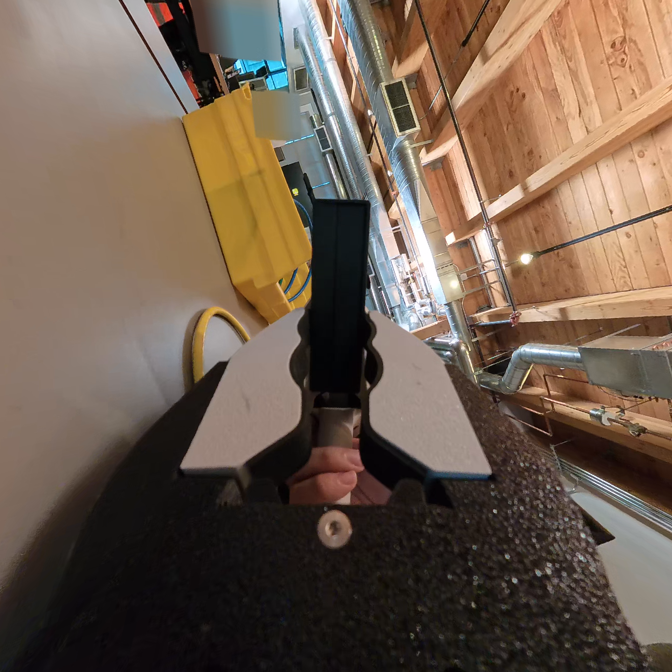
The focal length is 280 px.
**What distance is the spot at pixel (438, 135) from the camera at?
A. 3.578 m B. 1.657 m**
A.

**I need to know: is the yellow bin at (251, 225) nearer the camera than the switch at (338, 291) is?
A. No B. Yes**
A.

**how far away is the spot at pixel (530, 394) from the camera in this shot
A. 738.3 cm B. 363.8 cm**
B.

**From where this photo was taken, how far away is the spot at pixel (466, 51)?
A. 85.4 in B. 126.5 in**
B.

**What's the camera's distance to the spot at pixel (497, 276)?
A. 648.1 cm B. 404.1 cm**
B.

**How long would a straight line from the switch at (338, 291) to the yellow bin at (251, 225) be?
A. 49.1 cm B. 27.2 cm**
B.

